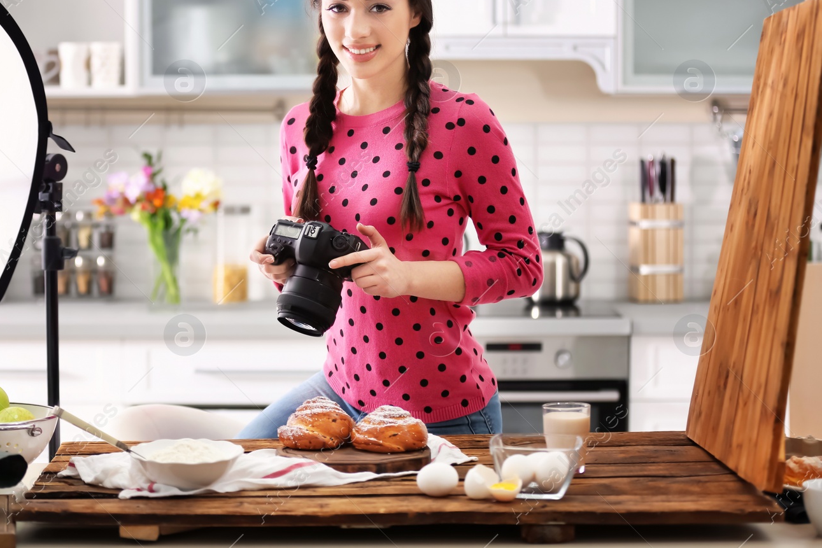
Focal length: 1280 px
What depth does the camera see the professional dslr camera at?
6.0 feet

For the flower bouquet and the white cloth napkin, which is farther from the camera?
The flower bouquet

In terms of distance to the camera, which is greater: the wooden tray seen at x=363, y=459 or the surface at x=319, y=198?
The surface at x=319, y=198

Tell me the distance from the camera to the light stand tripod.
6.4 feet

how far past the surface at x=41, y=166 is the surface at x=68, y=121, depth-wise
6.8 feet

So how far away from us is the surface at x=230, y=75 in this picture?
11.9 feet

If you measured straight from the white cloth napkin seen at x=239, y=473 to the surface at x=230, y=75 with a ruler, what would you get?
6.8 feet

